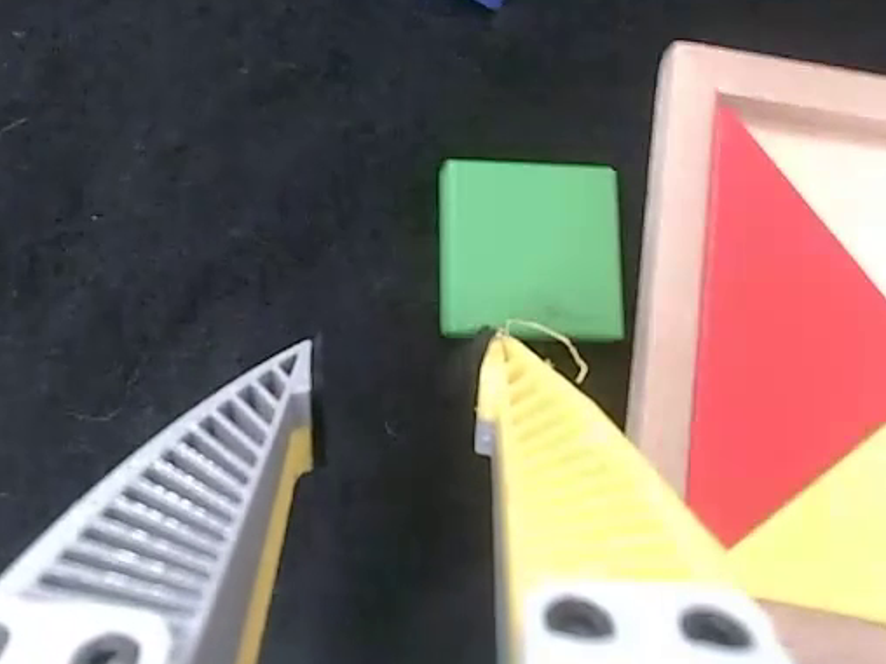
Relative to the yellow triangle at (x=855, y=535), tell me if the wooden tray at (x=661, y=237) is right or left in the image.
A) right
B) left
Answer:
B
Would a finger opening of 7 cm be too small for the green square?
A) Yes
B) No
Answer:
B
To reach the green square, does the yellow triangle at (x=855, y=535) need to go left or right, judging by the image?
A) right
B) left
Answer:
B
